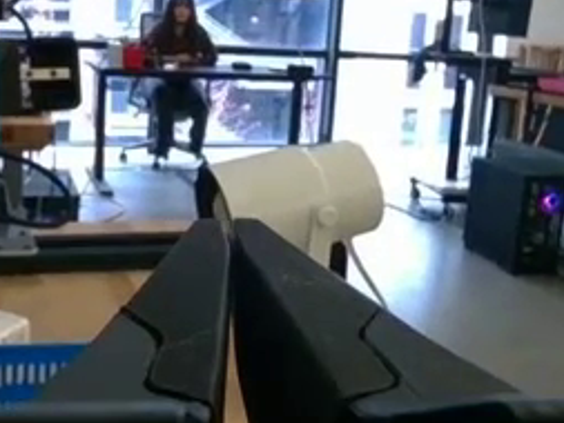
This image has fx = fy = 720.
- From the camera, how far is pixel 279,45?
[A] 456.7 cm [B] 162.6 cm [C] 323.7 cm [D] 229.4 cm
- [A] 456.7 cm
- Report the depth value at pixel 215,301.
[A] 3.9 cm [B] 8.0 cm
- [B] 8.0 cm
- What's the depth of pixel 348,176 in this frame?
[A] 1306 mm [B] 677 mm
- [B] 677 mm
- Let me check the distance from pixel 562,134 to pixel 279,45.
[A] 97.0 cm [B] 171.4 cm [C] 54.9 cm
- [B] 171.4 cm
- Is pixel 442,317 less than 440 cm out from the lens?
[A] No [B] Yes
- [B] Yes
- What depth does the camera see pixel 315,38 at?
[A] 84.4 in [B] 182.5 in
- [B] 182.5 in
